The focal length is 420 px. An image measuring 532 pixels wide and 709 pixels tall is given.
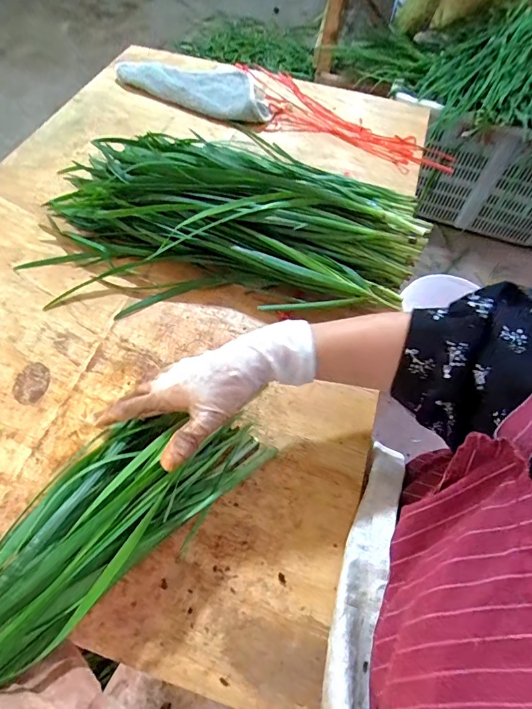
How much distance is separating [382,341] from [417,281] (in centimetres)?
74.8

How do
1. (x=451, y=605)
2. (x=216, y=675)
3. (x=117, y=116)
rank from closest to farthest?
(x=451, y=605) → (x=216, y=675) → (x=117, y=116)

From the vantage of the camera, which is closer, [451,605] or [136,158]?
[451,605]

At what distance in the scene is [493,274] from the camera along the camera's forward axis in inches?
59.48

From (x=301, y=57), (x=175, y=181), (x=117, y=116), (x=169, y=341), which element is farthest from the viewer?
(x=301, y=57)

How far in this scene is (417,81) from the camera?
1221mm

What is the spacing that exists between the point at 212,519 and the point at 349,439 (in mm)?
153

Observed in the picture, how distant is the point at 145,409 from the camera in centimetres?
34.8

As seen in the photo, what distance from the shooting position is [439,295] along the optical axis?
104.3 centimetres

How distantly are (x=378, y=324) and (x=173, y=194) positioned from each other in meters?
0.32

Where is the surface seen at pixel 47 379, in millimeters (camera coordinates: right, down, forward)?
(-231, 27, 439)

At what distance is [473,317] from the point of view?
1.037 ft

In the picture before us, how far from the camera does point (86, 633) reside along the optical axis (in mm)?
326

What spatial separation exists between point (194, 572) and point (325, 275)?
32.4 cm

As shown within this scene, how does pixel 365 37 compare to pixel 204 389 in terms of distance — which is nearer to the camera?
pixel 204 389

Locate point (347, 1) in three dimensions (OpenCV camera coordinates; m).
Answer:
(0.280, -1.213, 1.428)

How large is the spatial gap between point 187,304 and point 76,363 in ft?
0.46

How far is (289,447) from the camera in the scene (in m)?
0.41

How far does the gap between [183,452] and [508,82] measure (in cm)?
162.5

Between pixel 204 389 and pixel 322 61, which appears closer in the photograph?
pixel 204 389

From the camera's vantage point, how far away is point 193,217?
1.659 feet

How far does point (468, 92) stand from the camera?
4.185 ft

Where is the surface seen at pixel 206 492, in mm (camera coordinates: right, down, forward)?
(-50, 115, 348)
